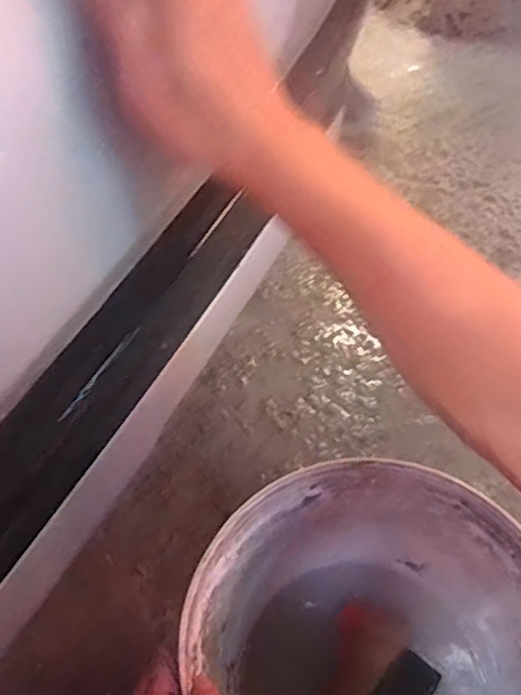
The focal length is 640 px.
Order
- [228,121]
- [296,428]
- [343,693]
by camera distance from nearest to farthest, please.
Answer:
[228,121], [343,693], [296,428]

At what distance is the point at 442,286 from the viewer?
1.065 feet

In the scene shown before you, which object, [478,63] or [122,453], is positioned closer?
[122,453]

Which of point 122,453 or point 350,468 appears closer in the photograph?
point 122,453

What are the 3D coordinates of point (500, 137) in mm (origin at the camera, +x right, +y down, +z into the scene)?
(465, -405, 1263)

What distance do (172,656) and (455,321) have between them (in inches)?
13.10

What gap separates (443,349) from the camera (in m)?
0.34

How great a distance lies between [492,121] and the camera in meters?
1.28

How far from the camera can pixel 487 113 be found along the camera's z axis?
1.31 meters

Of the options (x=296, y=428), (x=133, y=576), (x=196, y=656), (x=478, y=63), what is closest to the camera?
(x=196, y=656)

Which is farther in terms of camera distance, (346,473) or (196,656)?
(346,473)

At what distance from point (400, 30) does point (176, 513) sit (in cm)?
123.1

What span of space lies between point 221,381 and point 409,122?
704mm

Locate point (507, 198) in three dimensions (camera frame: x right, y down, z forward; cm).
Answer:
(44.9, -26.8, 117.8)

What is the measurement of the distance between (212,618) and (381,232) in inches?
14.91

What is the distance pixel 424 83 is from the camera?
1.38 m

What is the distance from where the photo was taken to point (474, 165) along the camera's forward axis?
1.23m

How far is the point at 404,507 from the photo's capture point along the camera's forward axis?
595 mm

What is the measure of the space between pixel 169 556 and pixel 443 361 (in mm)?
593

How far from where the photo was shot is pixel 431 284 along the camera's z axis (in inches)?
12.83

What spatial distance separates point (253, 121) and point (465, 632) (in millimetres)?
581

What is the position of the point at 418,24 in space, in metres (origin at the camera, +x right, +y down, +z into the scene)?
(0.359, -0.732, 1.499)

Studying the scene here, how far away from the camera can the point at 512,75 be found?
1.44m
